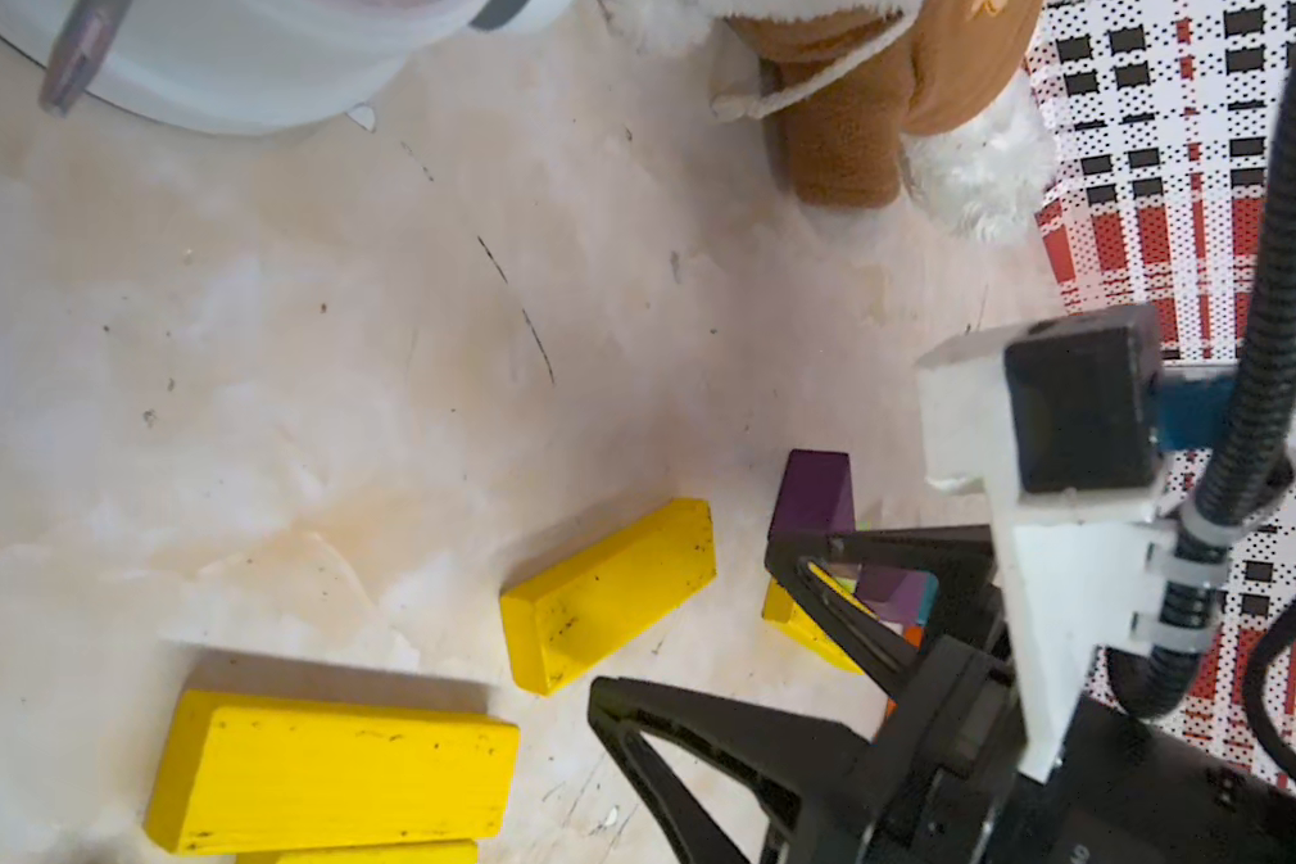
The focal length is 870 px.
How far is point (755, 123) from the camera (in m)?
0.340
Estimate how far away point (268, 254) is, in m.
0.191
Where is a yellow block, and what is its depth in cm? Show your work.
Position in the image: (608, 593)
Edges: (587, 548), (634, 637)
Size in the image = sqrt((634 - 587)**2 + (637 - 548)**2) = 101 px
Real size ~ 3.3 cm
Depth = focal length * real size / size in the image = 870 * 3.3 / 101 = 28.4 cm
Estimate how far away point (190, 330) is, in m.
0.179
